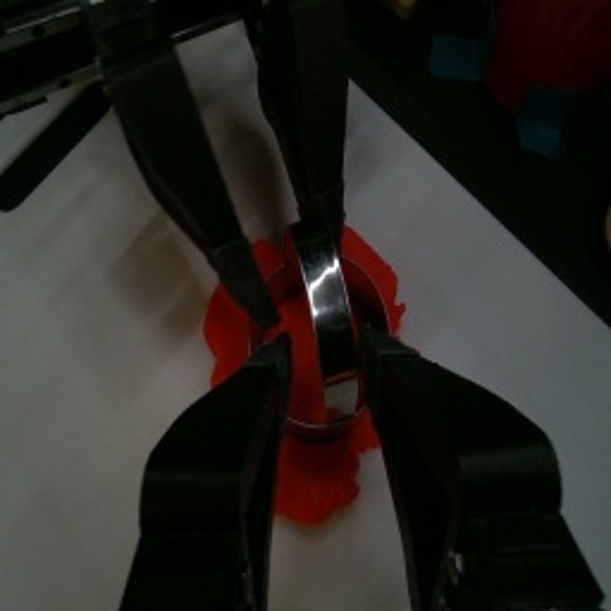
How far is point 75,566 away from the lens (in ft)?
0.483

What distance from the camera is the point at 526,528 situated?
70 millimetres

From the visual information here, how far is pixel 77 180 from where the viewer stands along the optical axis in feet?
0.629

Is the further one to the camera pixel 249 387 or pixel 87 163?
pixel 87 163

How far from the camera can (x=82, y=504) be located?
153mm

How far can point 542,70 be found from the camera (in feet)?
0.574

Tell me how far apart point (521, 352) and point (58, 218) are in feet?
0.740

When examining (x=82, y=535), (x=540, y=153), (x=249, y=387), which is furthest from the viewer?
(x=540, y=153)

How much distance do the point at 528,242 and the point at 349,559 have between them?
13.5cm

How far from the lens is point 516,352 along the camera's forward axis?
164mm

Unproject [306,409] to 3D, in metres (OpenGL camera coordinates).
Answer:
(0.000, -0.032, -0.154)

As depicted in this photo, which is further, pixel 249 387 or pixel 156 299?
pixel 156 299

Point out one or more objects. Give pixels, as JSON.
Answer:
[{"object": "ring", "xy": [323, 313]}]

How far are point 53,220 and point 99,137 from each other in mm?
41

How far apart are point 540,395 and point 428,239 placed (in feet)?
0.228

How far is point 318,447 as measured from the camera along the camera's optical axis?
151 mm

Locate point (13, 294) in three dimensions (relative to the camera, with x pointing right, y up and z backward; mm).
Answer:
(-140, 3, -177)

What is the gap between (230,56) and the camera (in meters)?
0.209
